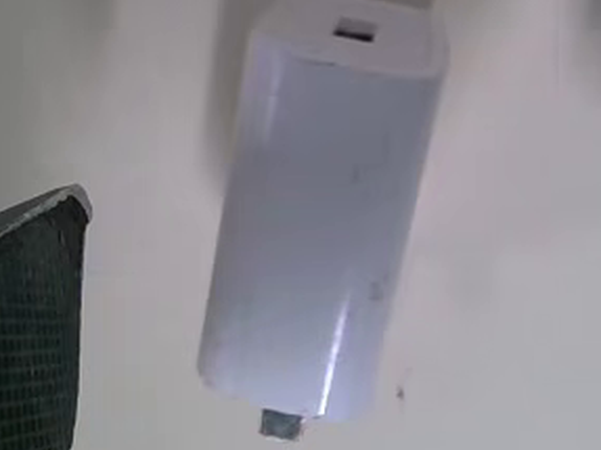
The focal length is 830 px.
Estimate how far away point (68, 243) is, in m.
0.10
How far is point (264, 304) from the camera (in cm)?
10.0
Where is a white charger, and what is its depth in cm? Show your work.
Location: (323, 204)
Endpoints: (227, 184), (408, 225)
Span in pixels = sqrt((408 - 227)^2 + (225 - 184)^2) = 186 px
Physical span ≈ 2.2 cm
Distance = focal length * physical span / span in pixels = 830 * 2.2 / 186 = 9.8 cm
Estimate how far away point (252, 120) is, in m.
0.09
